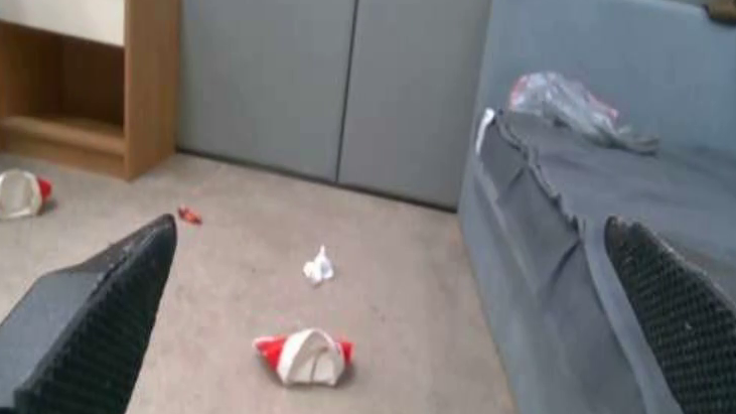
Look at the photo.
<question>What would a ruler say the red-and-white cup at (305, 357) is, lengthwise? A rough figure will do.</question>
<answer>141 millimetres</answer>
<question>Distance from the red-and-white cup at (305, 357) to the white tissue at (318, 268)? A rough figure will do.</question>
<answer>314 millimetres</answer>
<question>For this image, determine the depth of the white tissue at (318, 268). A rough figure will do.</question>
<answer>1039 millimetres</answer>
